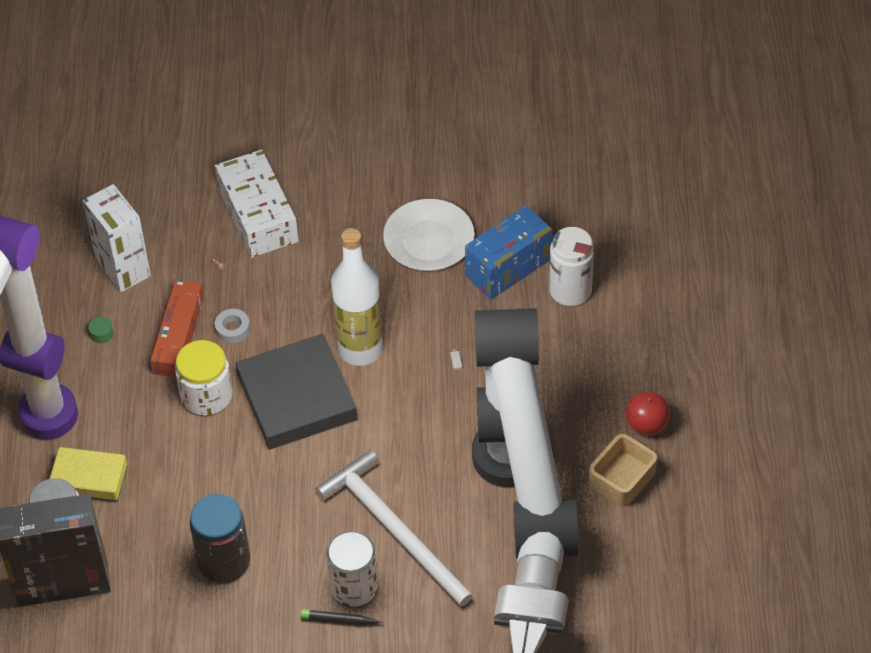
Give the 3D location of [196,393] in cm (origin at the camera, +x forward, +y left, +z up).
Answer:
(399.1, 38.5, -10.8)

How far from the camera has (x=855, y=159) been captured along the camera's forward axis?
433.3 cm

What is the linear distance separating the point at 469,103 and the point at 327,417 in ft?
2.42

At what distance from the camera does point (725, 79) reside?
4.45 m

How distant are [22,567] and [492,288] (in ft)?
3.05

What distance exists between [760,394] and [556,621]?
1.955 feet

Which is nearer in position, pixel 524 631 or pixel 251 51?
pixel 524 631

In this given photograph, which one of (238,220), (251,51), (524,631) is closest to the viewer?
(524,631)

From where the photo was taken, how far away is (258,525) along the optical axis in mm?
3922

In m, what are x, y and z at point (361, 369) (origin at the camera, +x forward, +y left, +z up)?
(4.095, 0.122, -0.071)

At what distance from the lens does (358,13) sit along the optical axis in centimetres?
456.6

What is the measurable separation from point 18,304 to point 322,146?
808 millimetres

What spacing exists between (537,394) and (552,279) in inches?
15.30

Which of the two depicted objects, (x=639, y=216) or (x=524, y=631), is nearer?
(x=524, y=631)

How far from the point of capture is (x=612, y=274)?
13.774ft

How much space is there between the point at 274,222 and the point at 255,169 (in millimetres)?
122

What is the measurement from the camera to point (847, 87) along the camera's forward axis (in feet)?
14.54

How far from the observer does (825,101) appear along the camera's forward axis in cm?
441.3

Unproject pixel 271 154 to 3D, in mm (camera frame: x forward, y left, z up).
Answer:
(4372, 290, 305)

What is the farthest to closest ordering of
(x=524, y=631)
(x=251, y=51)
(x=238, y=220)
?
1. (x=251, y=51)
2. (x=238, y=220)
3. (x=524, y=631)

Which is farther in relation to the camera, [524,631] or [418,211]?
[418,211]

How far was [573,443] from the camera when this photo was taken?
13.121 ft

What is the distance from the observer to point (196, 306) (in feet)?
13.59
